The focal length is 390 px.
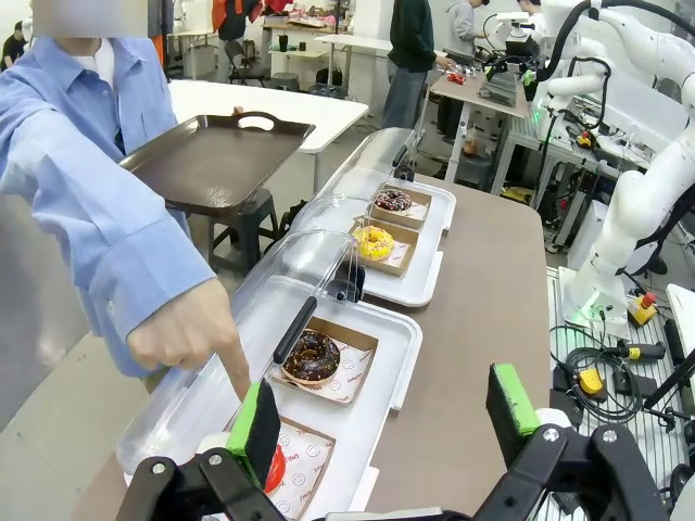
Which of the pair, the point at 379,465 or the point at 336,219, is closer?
the point at 379,465

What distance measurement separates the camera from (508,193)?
2439 millimetres

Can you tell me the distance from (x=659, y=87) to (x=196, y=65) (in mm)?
5420

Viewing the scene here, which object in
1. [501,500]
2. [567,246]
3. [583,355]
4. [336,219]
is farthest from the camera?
[567,246]

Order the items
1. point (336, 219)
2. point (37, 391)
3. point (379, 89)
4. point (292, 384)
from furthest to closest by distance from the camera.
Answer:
point (379, 89) > point (37, 391) > point (336, 219) > point (292, 384)

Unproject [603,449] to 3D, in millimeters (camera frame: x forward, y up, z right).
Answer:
(78, -48, 66)

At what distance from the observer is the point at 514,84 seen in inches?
81.04

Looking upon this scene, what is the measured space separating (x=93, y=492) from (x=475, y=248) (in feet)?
2.90

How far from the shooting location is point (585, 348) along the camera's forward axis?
0.84 metres

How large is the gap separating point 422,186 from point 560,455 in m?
1.01

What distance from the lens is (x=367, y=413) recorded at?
1.785 feet

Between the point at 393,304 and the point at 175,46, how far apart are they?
18.606 ft

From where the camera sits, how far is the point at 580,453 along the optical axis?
85 mm

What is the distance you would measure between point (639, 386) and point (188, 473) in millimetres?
1023

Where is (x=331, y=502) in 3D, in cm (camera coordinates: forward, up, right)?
(43.9, -30.1, -1.9)

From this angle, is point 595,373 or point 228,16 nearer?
point 595,373

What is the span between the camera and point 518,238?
94.1 centimetres

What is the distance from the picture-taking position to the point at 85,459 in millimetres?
1149

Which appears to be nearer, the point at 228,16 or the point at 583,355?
the point at 583,355

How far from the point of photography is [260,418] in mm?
119

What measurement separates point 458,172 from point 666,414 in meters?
2.31

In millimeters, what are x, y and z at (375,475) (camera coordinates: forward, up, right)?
(459, -272, 37)

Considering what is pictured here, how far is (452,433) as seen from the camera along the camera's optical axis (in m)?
0.54
